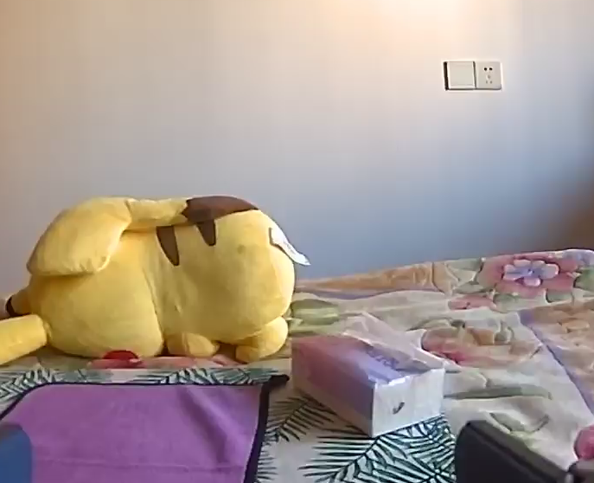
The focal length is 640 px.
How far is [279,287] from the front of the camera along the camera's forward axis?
2.785ft

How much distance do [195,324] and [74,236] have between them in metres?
0.202

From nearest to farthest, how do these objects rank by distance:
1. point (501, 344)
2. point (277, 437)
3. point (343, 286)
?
1. point (277, 437)
2. point (501, 344)
3. point (343, 286)

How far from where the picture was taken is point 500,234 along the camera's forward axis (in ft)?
6.062

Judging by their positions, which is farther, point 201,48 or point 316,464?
point 201,48

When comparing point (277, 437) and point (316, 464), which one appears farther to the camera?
point (277, 437)

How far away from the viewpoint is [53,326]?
821 millimetres

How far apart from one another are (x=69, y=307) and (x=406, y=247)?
123.2cm

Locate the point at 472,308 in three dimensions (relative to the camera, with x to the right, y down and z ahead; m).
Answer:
(0.276, 0.102, 0.974)

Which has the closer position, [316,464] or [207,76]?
[316,464]

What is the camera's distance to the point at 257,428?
58.4 centimetres

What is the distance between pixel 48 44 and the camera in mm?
1800

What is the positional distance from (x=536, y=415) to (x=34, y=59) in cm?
175.8

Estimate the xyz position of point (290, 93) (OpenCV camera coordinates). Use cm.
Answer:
(-1.7, -42.6, 180.9)

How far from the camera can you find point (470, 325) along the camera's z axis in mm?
902

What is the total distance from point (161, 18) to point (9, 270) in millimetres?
941

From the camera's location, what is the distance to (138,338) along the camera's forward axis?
0.833m

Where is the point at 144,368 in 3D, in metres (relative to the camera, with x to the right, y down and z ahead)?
(-0.186, 0.154, 0.758)

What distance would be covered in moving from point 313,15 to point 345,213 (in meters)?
0.584

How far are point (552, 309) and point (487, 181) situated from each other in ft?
3.113

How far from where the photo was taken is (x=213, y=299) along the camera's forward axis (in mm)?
841

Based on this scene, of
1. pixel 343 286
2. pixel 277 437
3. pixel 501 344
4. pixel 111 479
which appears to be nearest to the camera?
pixel 111 479

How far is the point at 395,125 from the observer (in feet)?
5.944
